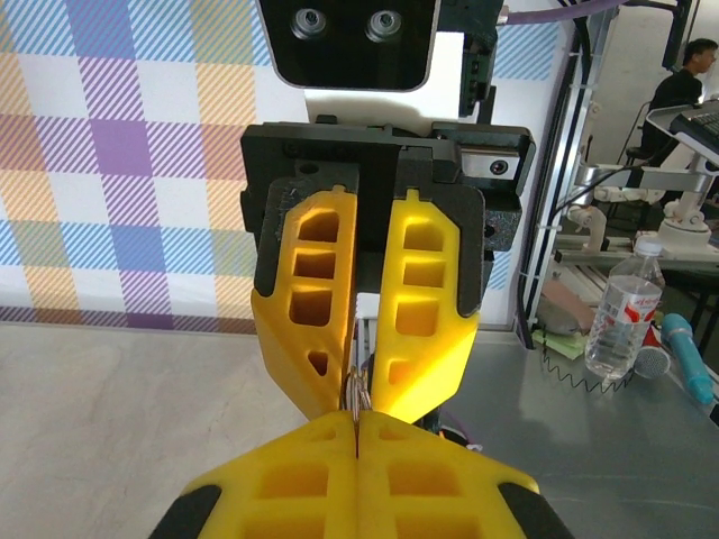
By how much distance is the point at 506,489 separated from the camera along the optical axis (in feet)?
0.204

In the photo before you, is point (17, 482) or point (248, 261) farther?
point (248, 261)

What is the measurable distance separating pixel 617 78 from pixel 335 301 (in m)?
4.228

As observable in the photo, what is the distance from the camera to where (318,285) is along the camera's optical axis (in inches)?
4.52

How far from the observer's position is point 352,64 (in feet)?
0.413

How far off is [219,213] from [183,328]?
0.814ft

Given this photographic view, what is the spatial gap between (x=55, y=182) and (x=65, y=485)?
0.496 m

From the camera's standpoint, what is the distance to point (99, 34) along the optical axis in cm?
63.7

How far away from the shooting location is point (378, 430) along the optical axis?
3.20 inches

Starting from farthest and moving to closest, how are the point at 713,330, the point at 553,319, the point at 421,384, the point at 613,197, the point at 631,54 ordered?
the point at 631,54
the point at 713,330
the point at 613,197
the point at 553,319
the point at 421,384

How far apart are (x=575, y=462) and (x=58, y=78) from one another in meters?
0.907

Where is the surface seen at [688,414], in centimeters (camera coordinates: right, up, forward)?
(48.3, -20.8, 63.0)

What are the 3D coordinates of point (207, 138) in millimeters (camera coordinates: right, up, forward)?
(-232, 211, 700)

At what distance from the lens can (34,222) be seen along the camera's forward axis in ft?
2.507

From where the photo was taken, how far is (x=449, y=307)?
0.112 m

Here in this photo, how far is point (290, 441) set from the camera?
0.253ft

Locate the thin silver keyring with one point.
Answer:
(357,389)

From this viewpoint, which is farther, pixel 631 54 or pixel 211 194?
pixel 631 54
